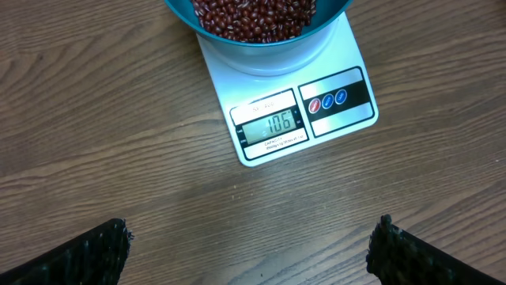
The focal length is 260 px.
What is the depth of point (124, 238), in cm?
9.4
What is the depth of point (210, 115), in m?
0.279
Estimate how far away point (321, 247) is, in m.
0.271
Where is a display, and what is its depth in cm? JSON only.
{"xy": [277, 123], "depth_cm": 26.1}
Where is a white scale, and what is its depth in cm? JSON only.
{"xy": [290, 110], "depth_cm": 26.0}
